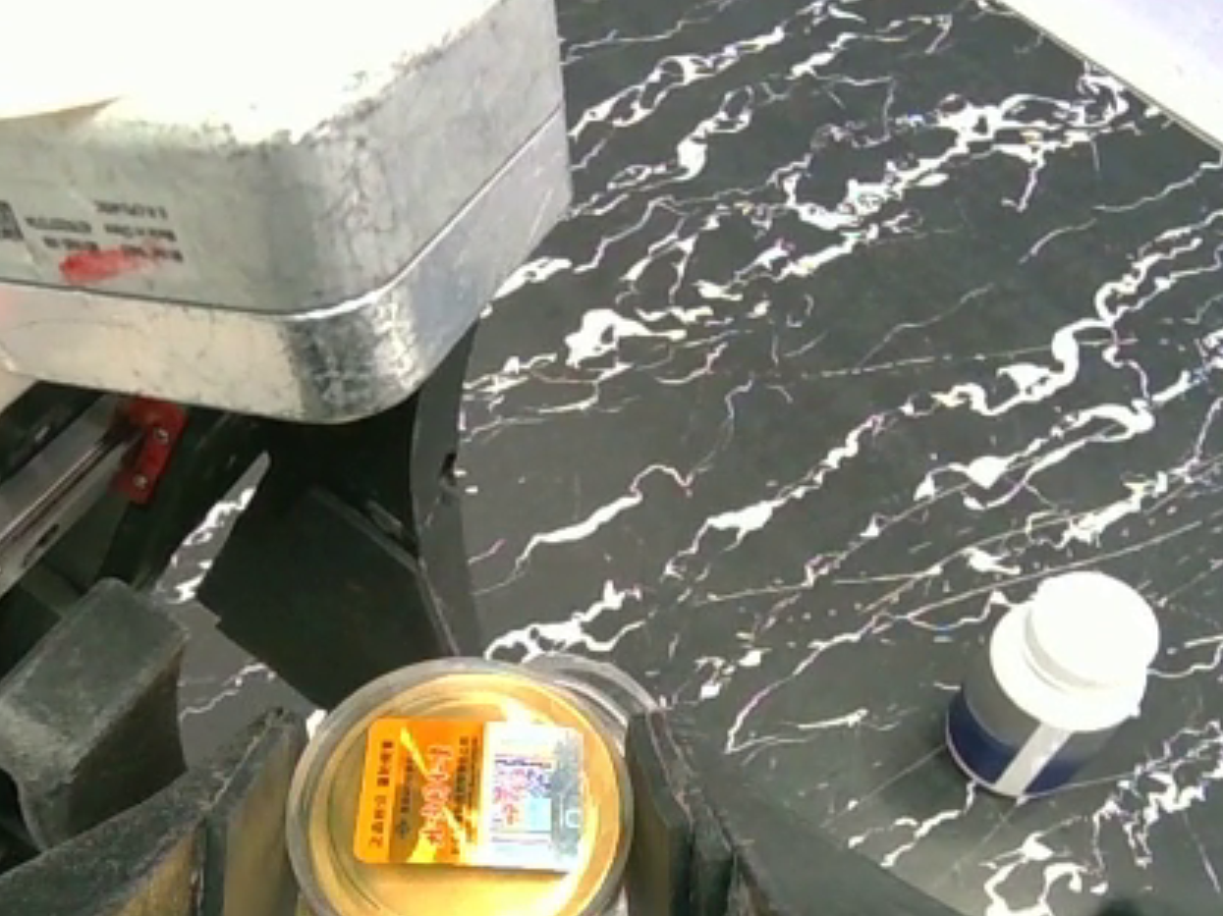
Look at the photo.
the white round cap width estimate (mm)	40
the bottle located at (1056, 681) width estimate (mm)	49
d(the bottle located at (1056, 681), the white round cap located at (1091, 637)) (mm)	18
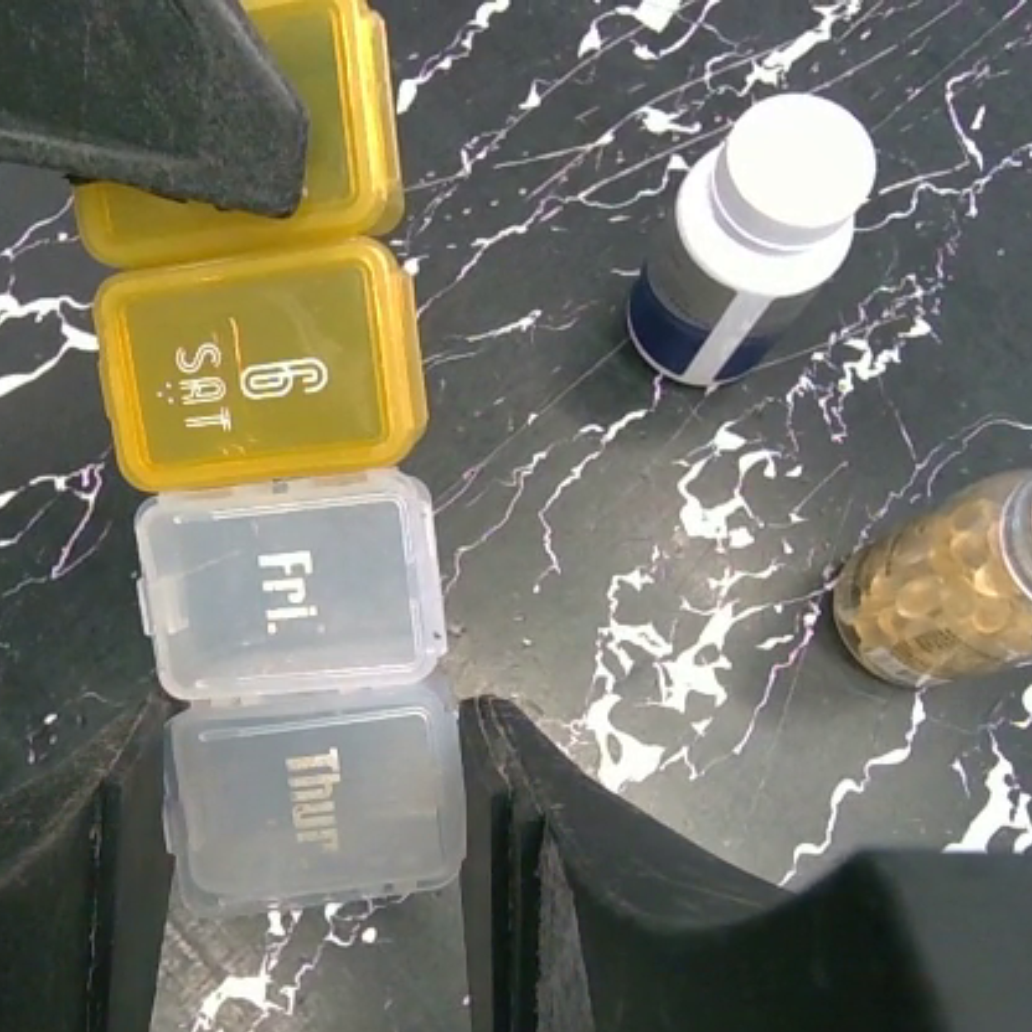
the pill box located at (269, 365) width estimate (mm)	29
the white cap located at (792, 172) width estimate (mm)	38
d(the white cap located at (792, 172), the pill box located at (269, 365)) (mm)	191
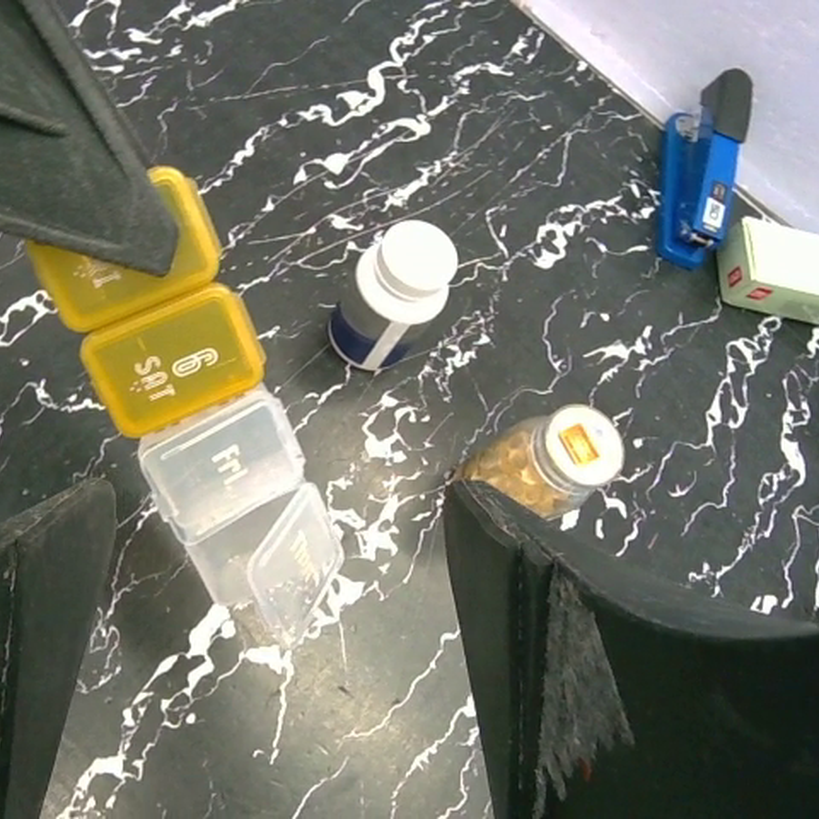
d(the white cap located at (584, 447), the pill box located at (183, 357)) (mm)	206
